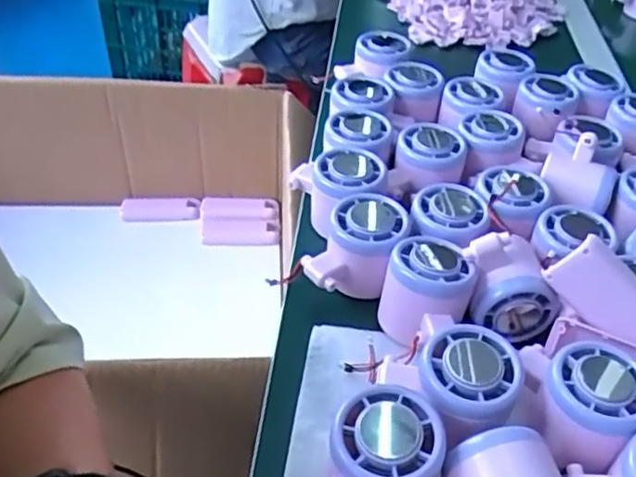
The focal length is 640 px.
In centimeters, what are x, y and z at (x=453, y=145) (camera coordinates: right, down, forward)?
(10.9, -7.5, 51.3)

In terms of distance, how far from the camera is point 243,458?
0.515 metres

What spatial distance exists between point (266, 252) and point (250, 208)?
8.0 centimetres

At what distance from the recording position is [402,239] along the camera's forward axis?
41.5 centimetres

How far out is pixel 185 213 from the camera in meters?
0.913

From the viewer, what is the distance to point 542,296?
402mm

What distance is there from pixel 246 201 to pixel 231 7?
46.0cm

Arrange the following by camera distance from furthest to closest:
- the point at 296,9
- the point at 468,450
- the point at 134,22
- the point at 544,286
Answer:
the point at 134,22 → the point at 296,9 → the point at 544,286 → the point at 468,450

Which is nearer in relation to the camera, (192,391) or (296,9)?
(192,391)

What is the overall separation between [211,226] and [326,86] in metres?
0.305

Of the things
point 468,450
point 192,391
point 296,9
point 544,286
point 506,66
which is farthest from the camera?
point 296,9

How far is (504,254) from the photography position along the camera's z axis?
1.315ft

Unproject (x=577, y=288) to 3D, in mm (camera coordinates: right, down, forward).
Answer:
(161, 31, 389)

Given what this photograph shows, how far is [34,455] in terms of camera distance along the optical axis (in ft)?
1.171

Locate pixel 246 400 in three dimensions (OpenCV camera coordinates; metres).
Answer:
(-0.056, 0.128, 0.512)

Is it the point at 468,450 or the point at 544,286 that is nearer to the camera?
the point at 468,450

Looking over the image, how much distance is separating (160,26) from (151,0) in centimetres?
7.1

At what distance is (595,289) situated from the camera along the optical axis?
0.384m

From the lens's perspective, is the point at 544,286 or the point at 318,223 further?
the point at 318,223

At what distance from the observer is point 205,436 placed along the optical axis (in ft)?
1.694

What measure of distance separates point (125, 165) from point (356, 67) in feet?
1.336

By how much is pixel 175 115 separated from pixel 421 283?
54.5 centimetres

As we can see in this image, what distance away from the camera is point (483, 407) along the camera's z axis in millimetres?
322
